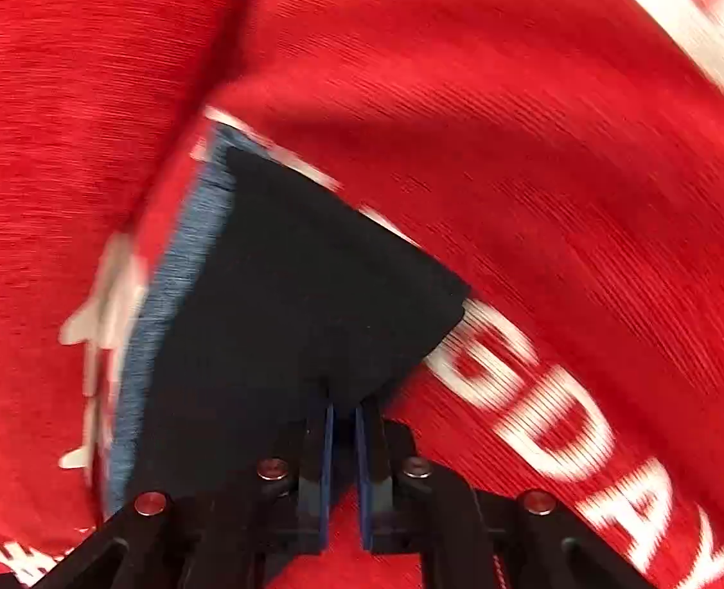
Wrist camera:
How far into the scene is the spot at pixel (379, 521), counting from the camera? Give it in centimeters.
6.7cm

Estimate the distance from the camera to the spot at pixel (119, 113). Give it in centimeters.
19.1cm

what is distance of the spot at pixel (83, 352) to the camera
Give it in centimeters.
28.6cm

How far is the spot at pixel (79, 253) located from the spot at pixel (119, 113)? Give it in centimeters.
10.6cm

